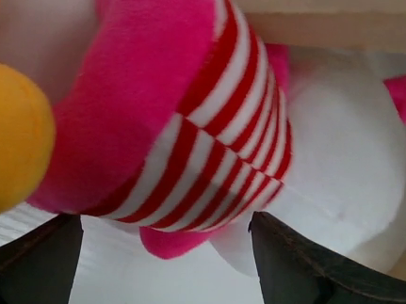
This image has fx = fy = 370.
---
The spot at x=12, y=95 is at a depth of 0.08 m.
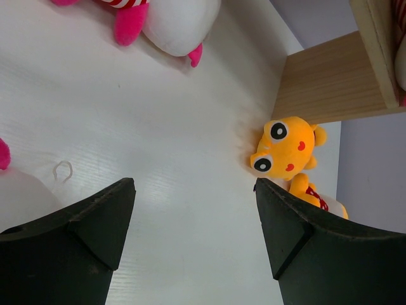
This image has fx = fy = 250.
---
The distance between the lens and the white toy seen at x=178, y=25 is 0.27 m.
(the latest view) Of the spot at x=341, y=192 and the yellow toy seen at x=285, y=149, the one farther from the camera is the spot at x=341, y=192.
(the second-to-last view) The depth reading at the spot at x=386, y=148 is 0.18 m.
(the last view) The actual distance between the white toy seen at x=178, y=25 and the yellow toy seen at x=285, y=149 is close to 0.25 m.
